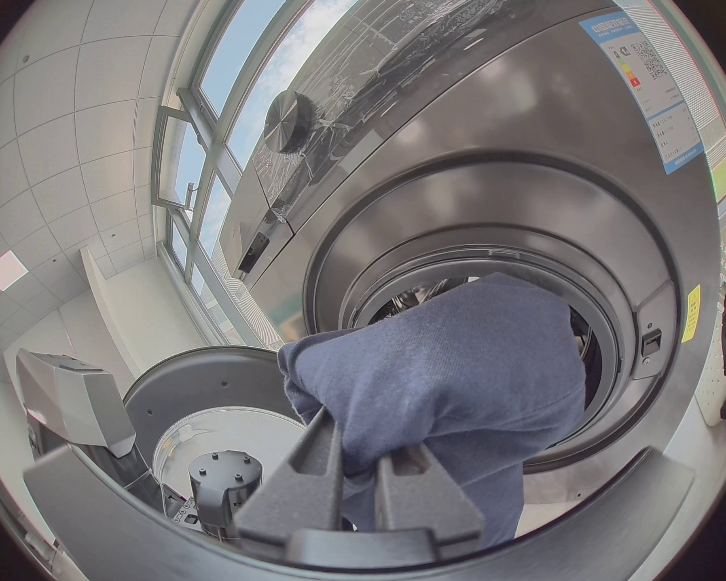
- Depth-wise, which is further back, the spot at pixel 224,359 or the spot at pixel 214,114?
[1] the spot at pixel 224,359
[2] the spot at pixel 214,114
- 2
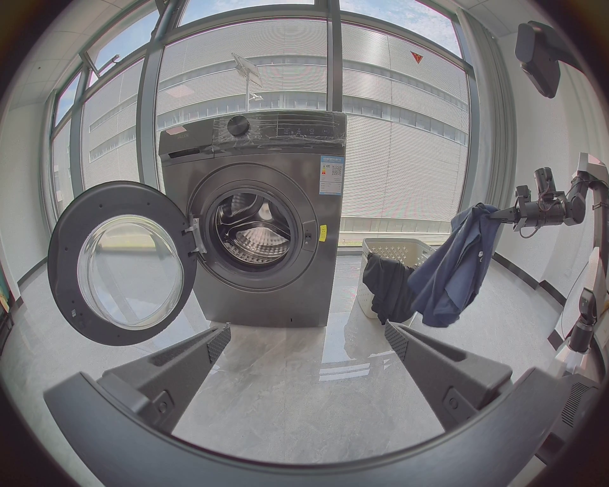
- Depth-wise, which is further back, the spot at pixel 330,318 or the spot at pixel 237,340?
[1] the spot at pixel 237,340
[2] the spot at pixel 330,318
- 2
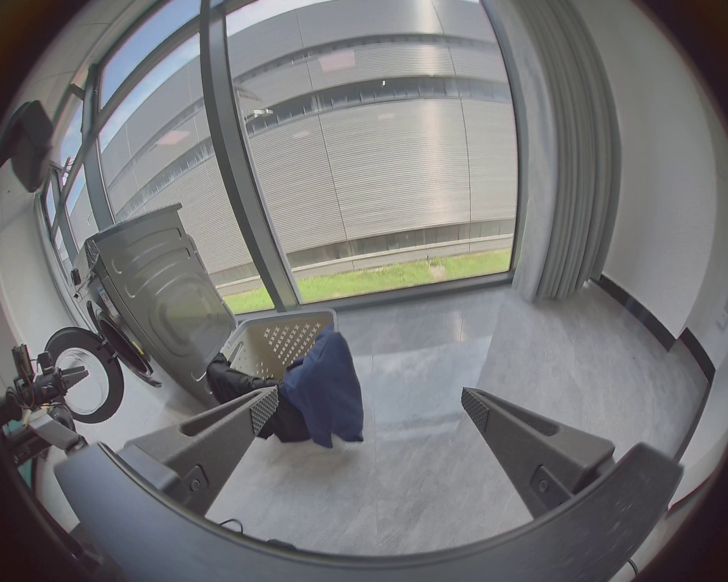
- Depth-wise, which is further back, the spot at pixel 502,282 or the spot at pixel 241,378?
[1] the spot at pixel 502,282
[2] the spot at pixel 241,378
- 1
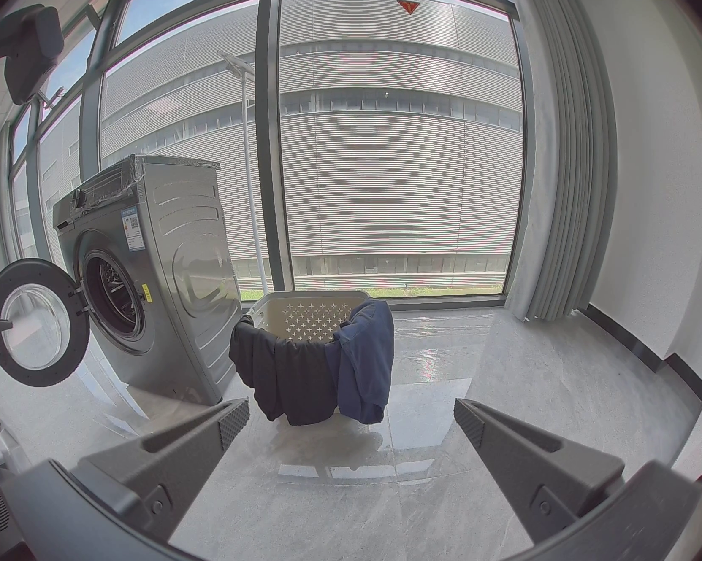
- Depth-wise, which is further back, the spot at pixel 521,362 or the spot at pixel 180,146?
[1] the spot at pixel 180,146
[2] the spot at pixel 521,362
- 1
